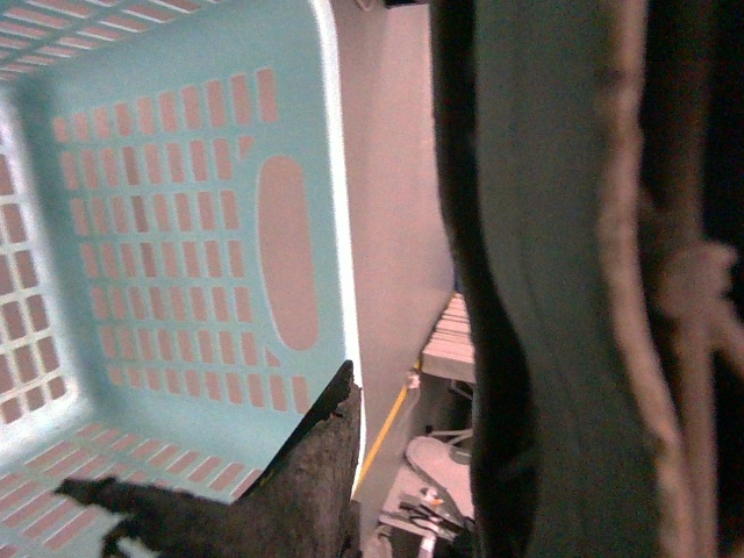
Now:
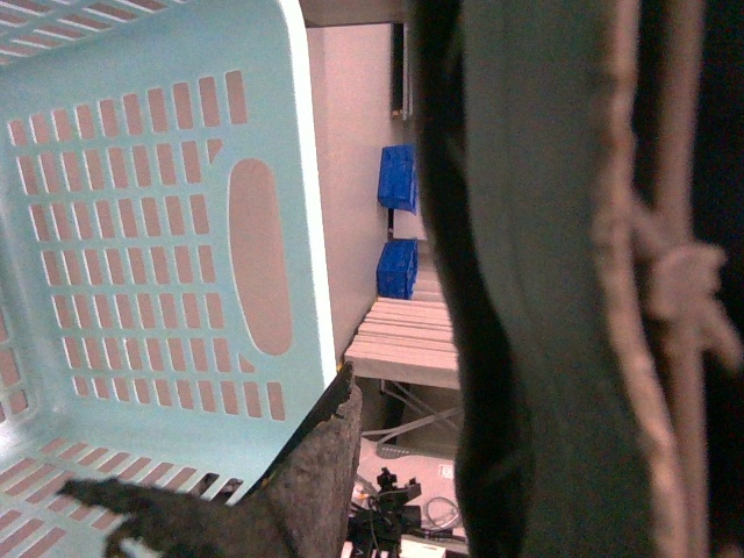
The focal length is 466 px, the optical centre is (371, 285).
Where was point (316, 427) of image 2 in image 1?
on the gripper
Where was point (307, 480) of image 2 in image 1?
on the gripper
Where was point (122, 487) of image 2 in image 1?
on the gripper
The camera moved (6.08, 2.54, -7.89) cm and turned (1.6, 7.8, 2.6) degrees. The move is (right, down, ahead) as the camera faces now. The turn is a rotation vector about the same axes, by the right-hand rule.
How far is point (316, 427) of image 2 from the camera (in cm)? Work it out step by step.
In image 1: it moves with the camera, so can't triangulate
Depth ≈ 7.9 cm
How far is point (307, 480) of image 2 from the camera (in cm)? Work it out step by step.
In image 1: it moves with the camera, so can't triangulate
Depth ≈ 7.1 cm
